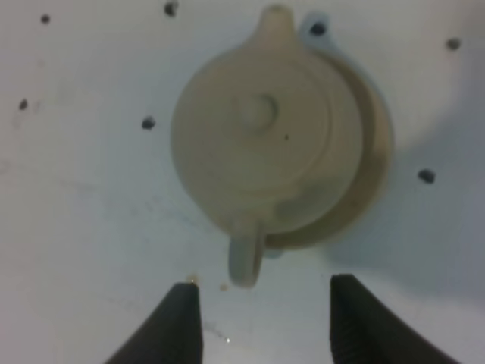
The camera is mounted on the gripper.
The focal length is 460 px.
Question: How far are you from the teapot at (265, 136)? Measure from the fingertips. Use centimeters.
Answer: 7.8 cm

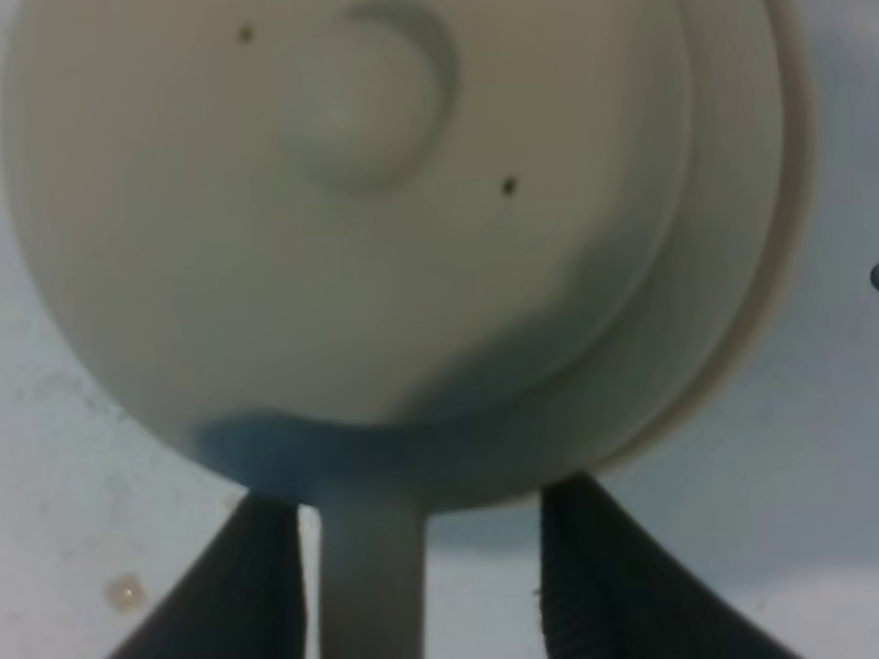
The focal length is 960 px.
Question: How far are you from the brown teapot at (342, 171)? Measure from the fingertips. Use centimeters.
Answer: 4.4 cm

